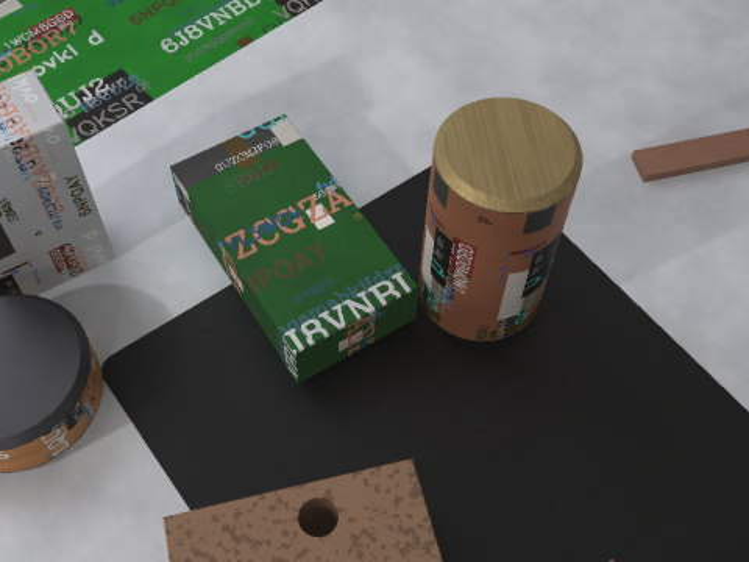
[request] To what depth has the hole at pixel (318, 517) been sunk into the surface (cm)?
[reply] 2.6
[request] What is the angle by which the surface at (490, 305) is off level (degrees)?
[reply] 90
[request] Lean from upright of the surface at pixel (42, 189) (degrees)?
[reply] 0
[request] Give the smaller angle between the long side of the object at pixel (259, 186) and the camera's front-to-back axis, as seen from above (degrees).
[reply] 34
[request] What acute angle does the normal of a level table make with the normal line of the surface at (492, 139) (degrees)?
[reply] 0
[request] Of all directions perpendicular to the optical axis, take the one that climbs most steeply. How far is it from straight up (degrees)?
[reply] 58
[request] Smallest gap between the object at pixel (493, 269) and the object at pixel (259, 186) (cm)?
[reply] 0.6
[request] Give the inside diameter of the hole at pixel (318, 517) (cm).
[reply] 1.7
